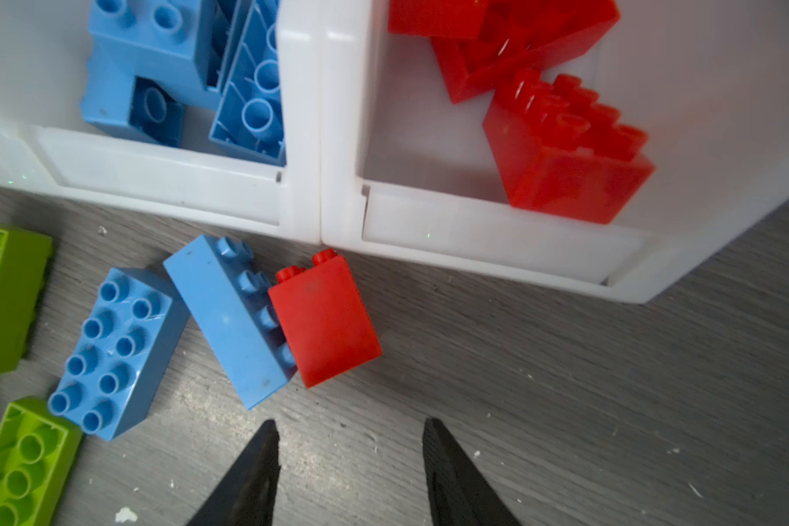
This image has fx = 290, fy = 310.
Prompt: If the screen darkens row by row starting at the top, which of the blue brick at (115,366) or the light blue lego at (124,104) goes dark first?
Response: the light blue lego

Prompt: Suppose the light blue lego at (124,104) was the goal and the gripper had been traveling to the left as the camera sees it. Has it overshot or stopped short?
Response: stopped short

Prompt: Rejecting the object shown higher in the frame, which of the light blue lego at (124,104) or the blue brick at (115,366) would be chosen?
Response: the blue brick

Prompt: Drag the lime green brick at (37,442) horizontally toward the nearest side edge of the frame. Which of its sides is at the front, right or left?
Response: left

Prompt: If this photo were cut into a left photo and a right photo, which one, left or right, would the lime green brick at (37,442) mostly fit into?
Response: left

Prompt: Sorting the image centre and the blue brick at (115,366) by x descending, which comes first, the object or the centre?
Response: the centre

